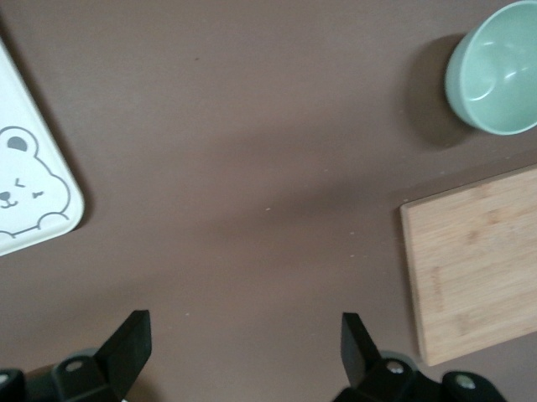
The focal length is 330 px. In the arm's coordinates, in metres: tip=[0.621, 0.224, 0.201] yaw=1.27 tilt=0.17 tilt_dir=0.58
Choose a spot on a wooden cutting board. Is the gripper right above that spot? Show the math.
Wooden cutting board: pixel (471, 234)
Where the gripper would land: (235, 216)
Gap right in the image ≈ 0.285 m
Gap up in the image ≈ -0.034 m
Image right, in the arm's axes = (cos(yaw), sin(yaw)) = (cos(1.27), sin(1.27)) = (0.296, 0.955)
Image up, in the arm's axes = (-sin(yaw), cos(yaw)) = (-0.955, 0.296)
Move = gap right × image right + gap up × image up = 0.285 × (0.296, 0.955) + (-0.034) × (-0.955, 0.296) = (0.117, 0.262) m
Goal = tip + move = (0.621, 0.224) + (0.117, 0.262) = (0.738, 0.486) m
Length of the move = √(0.117² + 0.262²) = 0.287 m
Lined up (within 0.02 m)? 0.287 ≥ 0.02, so no
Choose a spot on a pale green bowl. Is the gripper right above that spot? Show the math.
Pale green bowl: pixel (491, 74)
Where the gripper would land: (235, 216)
Gap right in the image ≈ 0.280 m
Gap up in the image ≈ 0.151 m
Image right, in the arm's axes = (cos(yaw), sin(yaw)) = (cos(1.27), sin(1.27)) = (0.296, 0.955)
Image up, in the arm's axes = (-sin(yaw), cos(yaw)) = (-0.955, 0.296)
Move = gap right × image right + gap up × image up = 0.280 × (0.296, 0.955) + 0.151 × (-0.955, 0.296) = (-0.061, 0.312) m
Goal = tip + move = (0.621, 0.224) + (-0.061, 0.312) = (0.560, 0.536) m
Length of the move = √((-0.061)² + 0.312²) = 0.318 m
Lined up (within 0.02 m)? 0.318 ≥ 0.02, so no
